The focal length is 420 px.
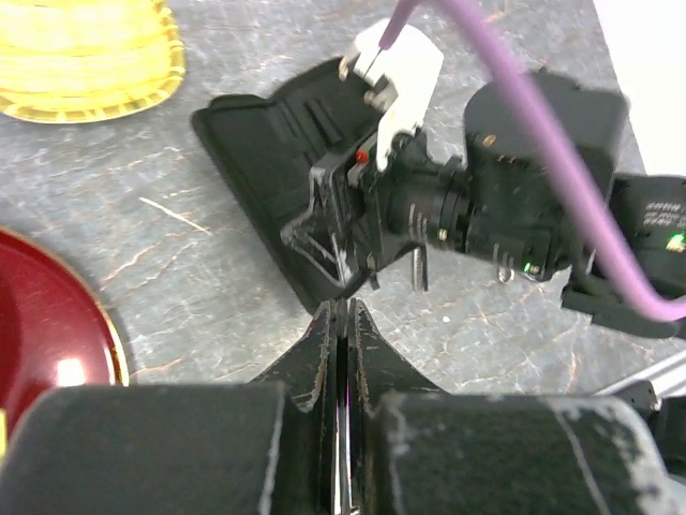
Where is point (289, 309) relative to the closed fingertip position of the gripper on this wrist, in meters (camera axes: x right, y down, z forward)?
(-0.057, 0.031, 0.266)

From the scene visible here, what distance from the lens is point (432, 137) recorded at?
526 millimetres

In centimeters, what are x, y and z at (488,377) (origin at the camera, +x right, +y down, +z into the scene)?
(16.4, 14.0, 49.6)

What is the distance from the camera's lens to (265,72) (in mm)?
451

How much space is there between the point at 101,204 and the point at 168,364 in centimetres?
15.3

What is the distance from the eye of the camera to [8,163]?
0.345 meters

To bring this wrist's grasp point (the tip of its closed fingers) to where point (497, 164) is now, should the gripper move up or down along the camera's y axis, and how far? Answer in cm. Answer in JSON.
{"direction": "up", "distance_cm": 6.1}

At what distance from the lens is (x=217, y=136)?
1.362 ft

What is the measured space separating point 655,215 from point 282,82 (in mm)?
377

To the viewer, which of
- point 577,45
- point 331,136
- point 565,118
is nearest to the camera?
point 565,118

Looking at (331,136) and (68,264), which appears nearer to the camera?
(68,264)

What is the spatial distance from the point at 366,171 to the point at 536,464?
0.234 meters

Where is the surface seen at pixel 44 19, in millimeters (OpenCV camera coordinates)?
(-268, -210, 365)

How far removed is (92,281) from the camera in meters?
0.355

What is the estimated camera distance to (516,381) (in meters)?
0.511

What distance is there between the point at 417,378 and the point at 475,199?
158mm

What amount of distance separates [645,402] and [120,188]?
2.302 ft

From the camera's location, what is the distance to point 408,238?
28.3 cm

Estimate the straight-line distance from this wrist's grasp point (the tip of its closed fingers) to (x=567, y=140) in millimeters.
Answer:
116

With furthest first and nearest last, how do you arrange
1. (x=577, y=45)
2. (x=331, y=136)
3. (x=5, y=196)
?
(x=577, y=45) → (x=331, y=136) → (x=5, y=196)

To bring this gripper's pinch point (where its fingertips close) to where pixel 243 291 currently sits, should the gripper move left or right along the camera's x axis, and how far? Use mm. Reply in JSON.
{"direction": "left", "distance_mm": 99}

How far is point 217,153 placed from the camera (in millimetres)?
412

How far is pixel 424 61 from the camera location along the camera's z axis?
9.48 inches

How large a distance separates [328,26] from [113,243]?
343 mm

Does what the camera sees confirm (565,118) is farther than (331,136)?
No

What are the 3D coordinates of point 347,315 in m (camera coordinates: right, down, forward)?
(0.000, 0.017, 0.127)

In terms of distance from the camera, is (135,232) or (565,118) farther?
(135,232)
